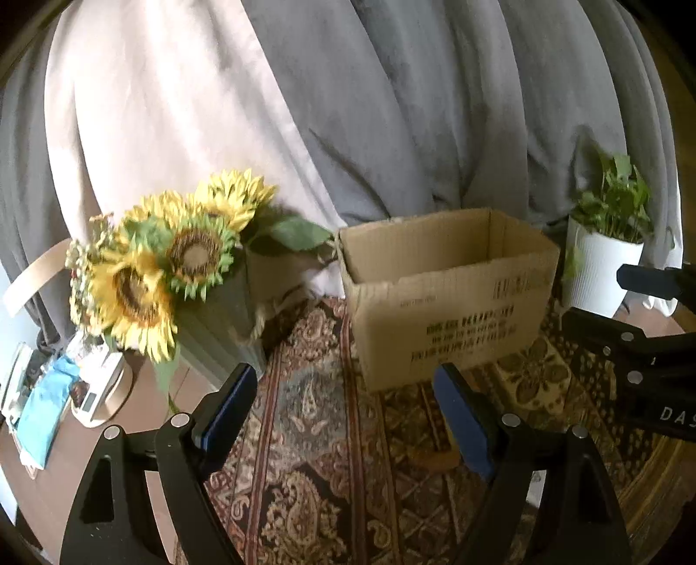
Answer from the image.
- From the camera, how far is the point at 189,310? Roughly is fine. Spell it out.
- two hundred twenty millimetres
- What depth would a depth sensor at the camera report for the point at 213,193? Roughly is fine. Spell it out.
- two hundred forty-three millimetres
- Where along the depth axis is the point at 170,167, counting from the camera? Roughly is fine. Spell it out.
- two hundred ninety-four millimetres
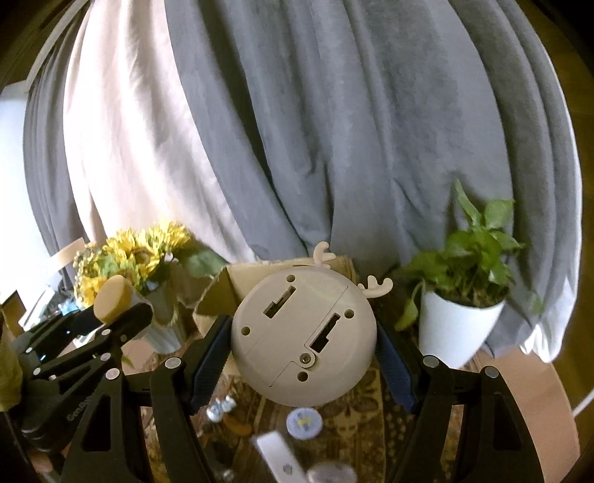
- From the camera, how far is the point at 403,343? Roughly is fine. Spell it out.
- eighty-one millimetres
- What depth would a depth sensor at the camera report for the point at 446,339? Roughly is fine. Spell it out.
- two hundred fifty-four millimetres
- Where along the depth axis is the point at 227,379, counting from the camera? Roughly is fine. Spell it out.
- three hundred forty-four millimetres
